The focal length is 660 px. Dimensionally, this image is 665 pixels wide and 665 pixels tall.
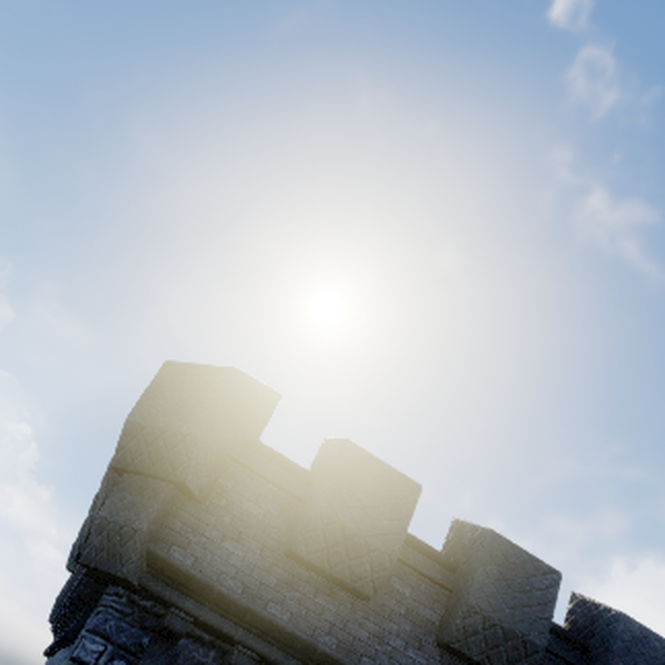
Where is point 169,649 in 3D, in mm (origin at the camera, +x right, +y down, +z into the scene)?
(-2088, 4187, 7750)

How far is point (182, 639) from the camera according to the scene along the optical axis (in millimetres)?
7971

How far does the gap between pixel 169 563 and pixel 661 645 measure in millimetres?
7594

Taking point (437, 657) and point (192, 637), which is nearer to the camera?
point (192, 637)

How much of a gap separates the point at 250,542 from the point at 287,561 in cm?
58

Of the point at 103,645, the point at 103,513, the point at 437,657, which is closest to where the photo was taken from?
the point at 103,645

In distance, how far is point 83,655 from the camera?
7.48m

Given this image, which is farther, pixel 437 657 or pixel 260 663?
pixel 437 657

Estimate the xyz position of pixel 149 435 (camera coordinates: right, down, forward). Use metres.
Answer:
(-2.53, 1.58, 8.67)

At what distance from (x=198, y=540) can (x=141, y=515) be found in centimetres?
83

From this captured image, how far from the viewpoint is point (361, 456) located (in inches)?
366

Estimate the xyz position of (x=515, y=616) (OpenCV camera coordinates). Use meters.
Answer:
(2.55, 4.19, 9.10)

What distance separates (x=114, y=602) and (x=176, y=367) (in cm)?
337

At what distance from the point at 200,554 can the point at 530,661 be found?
488 cm

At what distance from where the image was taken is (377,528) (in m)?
8.84

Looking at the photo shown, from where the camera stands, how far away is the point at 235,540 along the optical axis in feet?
27.7

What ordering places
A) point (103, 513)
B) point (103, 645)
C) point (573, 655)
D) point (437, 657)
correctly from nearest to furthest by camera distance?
1. point (103, 645)
2. point (103, 513)
3. point (437, 657)
4. point (573, 655)

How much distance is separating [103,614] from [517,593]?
19.0 ft

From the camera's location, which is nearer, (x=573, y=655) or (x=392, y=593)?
(x=392, y=593)

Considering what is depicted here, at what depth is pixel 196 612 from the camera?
7836 millimetres

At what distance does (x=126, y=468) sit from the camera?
8.60 meters

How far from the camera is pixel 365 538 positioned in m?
8.71

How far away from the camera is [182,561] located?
7.98m
